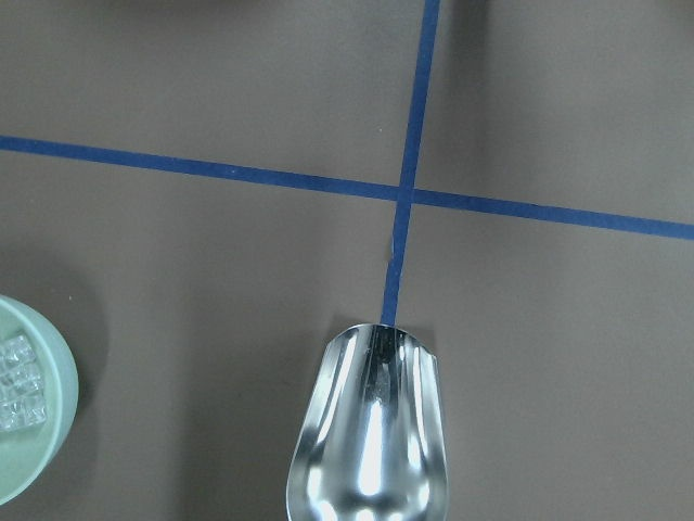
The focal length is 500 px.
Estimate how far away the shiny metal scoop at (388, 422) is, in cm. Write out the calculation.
Real span: about 8.7 cm
Endpoints: (304, 422), (440, 422)
Span in the image = 440 - 304 = 136 px
Distance = focal length * real span / span in the image = 500 * 8.7 / 136 = 32.0 cm
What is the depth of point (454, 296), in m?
0.337
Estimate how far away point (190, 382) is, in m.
0.343
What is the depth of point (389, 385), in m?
0.320
